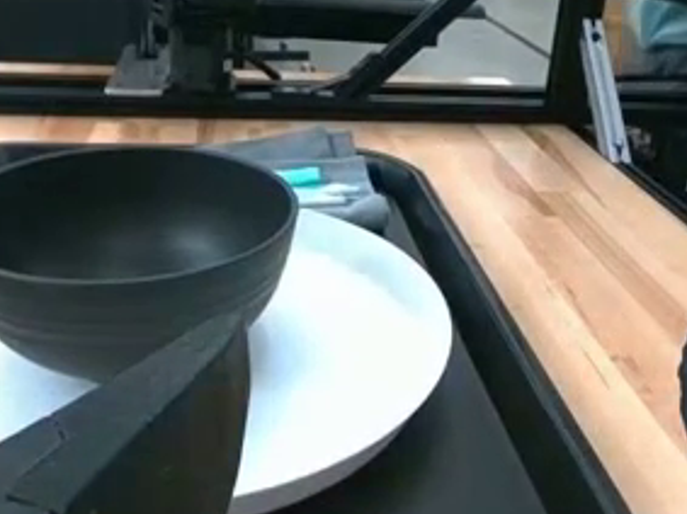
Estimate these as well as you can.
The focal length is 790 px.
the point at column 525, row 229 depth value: 55.5 centimeters
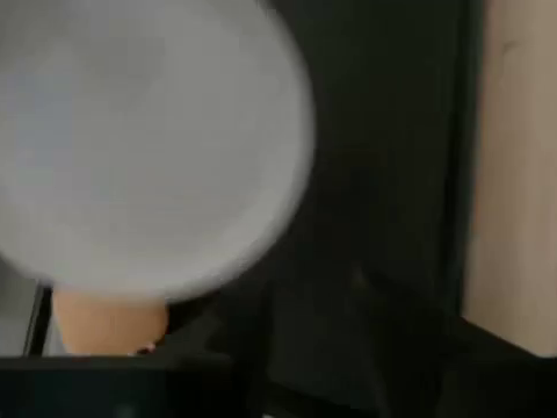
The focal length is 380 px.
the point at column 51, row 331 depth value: 52.5 centimeters
